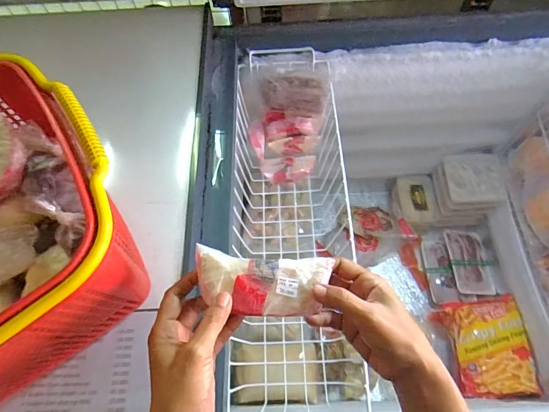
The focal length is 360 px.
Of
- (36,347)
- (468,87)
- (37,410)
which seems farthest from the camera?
(468,87)

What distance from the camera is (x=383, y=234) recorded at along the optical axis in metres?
1.29

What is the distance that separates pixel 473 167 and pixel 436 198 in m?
0.15

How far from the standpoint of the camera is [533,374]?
99.6cm

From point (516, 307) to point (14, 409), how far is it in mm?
1238

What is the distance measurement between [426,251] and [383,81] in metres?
0.70

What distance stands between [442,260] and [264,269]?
43.00 inches

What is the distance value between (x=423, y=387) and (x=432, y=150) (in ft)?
3.19

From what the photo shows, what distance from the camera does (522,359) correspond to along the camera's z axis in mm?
1008

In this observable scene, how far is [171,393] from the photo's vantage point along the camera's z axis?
27.9 cm

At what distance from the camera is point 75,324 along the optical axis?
0.41 m

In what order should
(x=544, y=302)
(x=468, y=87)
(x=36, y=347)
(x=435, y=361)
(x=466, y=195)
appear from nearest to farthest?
1. (x=435, y=361)
2. (x=36, y=347)
3. (x=468, y=87)
4. (x=544, y=302)
5. (x=466, y=195)

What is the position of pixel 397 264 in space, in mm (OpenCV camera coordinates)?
(447, 210, 1286)

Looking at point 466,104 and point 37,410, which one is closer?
point 37,410

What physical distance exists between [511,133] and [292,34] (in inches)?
27.79

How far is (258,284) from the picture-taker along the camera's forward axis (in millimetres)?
335

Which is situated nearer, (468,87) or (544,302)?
(468,87)

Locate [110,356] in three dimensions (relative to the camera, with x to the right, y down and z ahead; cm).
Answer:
(-20.3, 18.6, 44.0)

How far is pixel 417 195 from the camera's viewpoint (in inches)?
49.41

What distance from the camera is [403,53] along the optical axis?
78.3 centimetres

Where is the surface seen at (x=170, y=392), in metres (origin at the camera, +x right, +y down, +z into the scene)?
(-0.082, 0.147, 0.280)

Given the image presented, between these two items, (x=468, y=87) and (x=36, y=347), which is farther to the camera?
(x=468, y=87)

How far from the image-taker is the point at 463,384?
1.03m
